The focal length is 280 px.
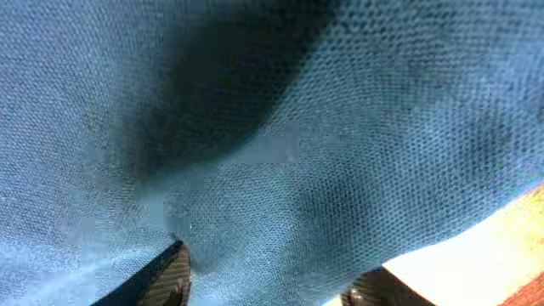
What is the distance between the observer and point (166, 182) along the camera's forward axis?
81 mm

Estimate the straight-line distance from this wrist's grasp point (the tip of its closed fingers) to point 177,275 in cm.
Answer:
3.1

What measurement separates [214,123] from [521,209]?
0.100 metres

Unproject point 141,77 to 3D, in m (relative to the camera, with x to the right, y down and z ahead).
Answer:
(-0.030, -0.017, 0.065)

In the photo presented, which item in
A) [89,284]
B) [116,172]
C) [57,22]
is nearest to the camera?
[57,22]

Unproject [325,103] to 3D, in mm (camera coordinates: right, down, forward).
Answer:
(12, -11, 60)

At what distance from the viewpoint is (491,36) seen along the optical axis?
0.151 ft

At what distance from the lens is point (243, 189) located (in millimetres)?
77

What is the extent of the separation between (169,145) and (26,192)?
0.051 metres

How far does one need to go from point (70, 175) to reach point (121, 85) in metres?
0.037

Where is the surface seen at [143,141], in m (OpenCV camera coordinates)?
(-0.034, -0.003, 0.074)

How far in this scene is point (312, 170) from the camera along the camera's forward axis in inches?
2.74

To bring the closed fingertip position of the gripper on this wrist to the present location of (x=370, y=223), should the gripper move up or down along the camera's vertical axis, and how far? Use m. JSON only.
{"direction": "up", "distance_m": 0.018}

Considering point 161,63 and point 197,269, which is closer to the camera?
point 161,63

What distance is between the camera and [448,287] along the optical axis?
4.37 inches

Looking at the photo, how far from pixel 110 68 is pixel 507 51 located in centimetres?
7.9

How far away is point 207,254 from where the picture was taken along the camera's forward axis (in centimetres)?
9.1

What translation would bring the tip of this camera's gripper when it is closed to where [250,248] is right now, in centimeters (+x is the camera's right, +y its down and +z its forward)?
(-0.6, -0.5, -0.8)

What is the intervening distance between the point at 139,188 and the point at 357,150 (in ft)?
0.207

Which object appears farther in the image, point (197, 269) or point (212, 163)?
point (197, 269)

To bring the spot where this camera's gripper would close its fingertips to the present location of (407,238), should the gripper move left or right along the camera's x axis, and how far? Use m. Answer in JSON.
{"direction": "right", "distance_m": 0.032}

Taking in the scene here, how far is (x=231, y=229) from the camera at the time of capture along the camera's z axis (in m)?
0.084

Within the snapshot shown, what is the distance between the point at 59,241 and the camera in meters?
0.094

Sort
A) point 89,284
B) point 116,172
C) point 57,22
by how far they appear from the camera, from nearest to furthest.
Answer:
point 57,22
point 116,172
point 89,284

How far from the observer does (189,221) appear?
86mm

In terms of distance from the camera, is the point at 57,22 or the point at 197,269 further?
the point at 197,269

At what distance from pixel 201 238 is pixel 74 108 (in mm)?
51
